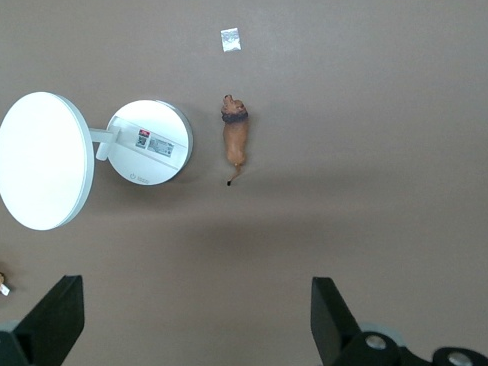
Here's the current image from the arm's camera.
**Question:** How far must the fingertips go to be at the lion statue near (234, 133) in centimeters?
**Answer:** 33.6 cm

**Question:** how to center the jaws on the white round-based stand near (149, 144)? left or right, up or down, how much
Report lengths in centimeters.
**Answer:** 9.2 cm to the left / 2.3 cm up

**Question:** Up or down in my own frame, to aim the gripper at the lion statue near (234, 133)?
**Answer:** up

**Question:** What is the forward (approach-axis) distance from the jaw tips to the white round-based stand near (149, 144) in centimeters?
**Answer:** 37.3 cm

